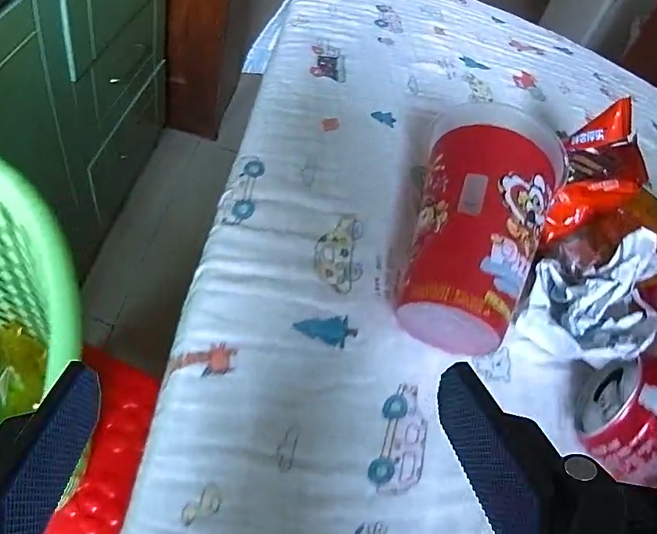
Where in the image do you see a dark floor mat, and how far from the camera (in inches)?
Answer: I can't spot any dark floor mat.
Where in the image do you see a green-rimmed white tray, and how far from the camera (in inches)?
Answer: No green-rimmed white tray in view, so I can't say.
Locate a can with one point.
Answer: 649,428
Compare the red stool with the spot at pixel 536,455: which one is closer to the camera?
Answer: The spot at pixel 536,455 is nearer the lens.
